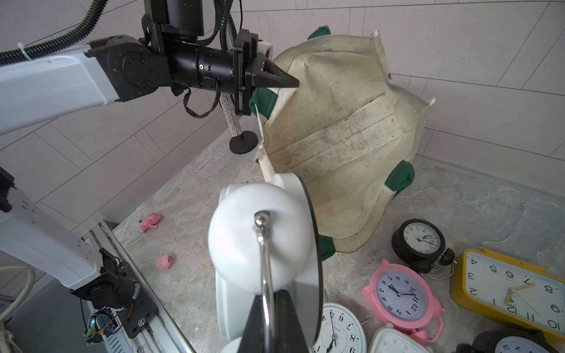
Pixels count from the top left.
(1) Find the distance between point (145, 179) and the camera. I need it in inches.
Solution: 29.7 in from the camera.
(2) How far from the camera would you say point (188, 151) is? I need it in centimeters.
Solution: Its depth is about 84.4 cm.
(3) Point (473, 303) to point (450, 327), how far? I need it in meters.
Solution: Roughly 0.058 m.
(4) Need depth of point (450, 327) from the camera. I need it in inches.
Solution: About 14.2 in from the camera.
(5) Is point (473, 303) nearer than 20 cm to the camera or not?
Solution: no
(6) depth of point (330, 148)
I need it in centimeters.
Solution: Maybe 33.3 cm.
